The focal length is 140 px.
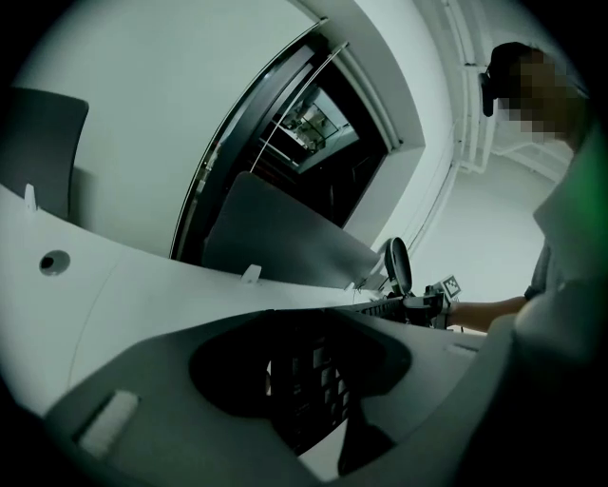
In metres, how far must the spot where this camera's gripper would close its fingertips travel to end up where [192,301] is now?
0.26

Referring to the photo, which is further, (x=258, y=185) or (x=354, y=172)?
(x=354, y=172)

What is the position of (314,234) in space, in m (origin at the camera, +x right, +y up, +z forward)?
(0.039, 0.018, 0.416)

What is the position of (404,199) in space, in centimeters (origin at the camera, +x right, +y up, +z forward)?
(64.3, 25.8, 76.4)

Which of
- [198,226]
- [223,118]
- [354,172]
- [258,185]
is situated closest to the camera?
[258,185]

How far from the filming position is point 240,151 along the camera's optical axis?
17.93 inches

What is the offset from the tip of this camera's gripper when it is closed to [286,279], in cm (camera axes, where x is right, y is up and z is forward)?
(-5.8, -7.5, 35.4)

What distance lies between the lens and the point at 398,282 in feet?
2.66

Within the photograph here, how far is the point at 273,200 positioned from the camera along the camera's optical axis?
30.5 centimetres

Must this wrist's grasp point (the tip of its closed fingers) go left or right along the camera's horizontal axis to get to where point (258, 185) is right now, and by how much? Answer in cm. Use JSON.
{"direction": "left", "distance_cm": 9.5}

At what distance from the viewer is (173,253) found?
0.44m

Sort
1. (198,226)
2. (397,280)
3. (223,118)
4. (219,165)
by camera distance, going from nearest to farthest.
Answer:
(223,118) → (219,165) → (198,226) → (397,280)

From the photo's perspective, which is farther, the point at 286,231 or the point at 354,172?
the point at 354,172

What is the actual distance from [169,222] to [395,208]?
3.501 ft

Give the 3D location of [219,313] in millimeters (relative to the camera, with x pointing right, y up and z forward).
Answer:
(-164, -147, 247)

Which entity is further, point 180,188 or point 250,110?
point 250,110

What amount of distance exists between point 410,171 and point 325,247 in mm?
775

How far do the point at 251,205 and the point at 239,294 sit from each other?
8.47 inches

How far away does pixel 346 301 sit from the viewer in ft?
2.01

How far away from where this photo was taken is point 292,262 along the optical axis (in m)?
0.43

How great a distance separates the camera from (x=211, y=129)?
30.8cm

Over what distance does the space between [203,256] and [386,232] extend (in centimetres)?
93.9

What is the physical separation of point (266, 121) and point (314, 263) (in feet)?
1.92

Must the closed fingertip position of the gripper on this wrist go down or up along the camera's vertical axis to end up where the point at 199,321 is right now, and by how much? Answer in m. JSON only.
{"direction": "down", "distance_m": 0.092}

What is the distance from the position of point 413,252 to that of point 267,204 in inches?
80.72

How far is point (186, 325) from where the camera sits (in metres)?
0.18

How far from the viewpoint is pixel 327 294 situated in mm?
586
